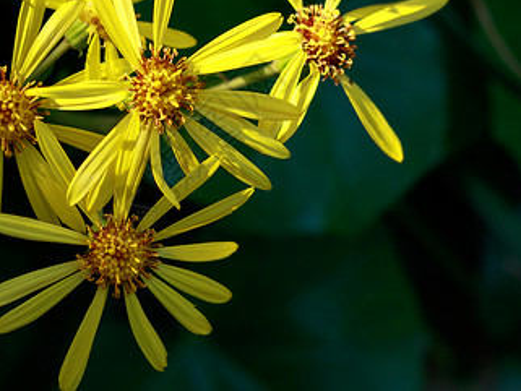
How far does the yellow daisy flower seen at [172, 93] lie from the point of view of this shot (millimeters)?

182 mm.

